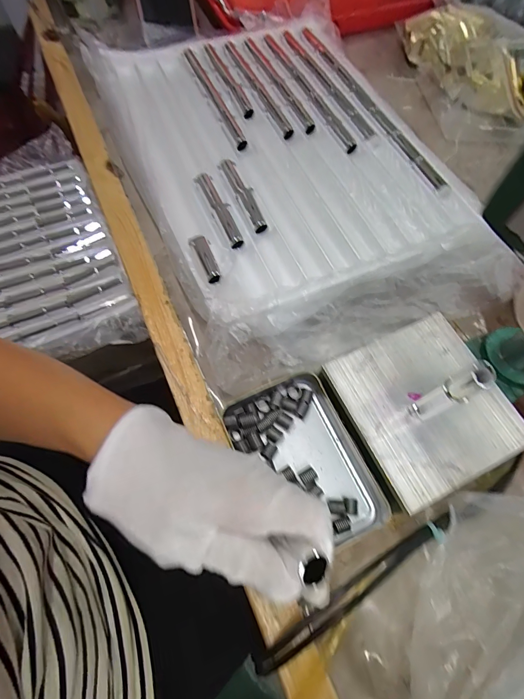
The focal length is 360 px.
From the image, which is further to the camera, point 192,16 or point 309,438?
point 192,16

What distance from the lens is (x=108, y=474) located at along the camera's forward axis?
0.179 m

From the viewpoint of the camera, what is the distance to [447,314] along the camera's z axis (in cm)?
35.0

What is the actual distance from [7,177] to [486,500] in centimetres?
78.7

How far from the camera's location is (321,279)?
33.2 centimetres

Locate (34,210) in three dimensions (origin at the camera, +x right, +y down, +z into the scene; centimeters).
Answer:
(-36.4, -22.3, 56.9)

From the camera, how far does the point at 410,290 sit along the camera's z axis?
34.8 centimetres

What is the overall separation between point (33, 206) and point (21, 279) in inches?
5.71

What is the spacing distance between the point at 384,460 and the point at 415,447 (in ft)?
0.084

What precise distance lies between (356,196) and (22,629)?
0.478 metres

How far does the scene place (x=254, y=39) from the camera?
0.501 meters

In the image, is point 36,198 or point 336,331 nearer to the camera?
point 336,331

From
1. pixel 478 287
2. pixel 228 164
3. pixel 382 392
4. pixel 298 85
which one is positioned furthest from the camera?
pixel 298 85

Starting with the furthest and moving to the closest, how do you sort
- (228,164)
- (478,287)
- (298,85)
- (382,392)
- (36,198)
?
(36,198) → (298,85) → (228,164) → (478,287) → (382,392)

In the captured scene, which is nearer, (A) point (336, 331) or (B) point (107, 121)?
(A) point (336, 331)

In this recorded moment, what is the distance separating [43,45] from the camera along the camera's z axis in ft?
1.705

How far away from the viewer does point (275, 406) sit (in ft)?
0.990

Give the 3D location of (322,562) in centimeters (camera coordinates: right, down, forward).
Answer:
(2.8, 9.9, 16.6)

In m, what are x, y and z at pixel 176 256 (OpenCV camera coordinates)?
(-0.082, -0.090, 0.343)

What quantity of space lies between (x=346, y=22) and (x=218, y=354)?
2.020ft

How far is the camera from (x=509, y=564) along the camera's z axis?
0.265 metres

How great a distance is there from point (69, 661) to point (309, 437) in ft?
0.807

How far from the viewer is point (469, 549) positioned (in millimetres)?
274
